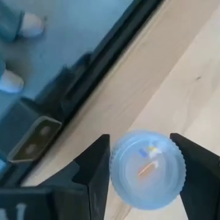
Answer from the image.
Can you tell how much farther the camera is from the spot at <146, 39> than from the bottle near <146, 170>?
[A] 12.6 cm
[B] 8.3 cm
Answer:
A
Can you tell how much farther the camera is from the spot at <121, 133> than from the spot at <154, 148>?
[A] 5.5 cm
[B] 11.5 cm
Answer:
B
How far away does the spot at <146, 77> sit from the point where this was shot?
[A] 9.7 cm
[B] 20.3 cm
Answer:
B
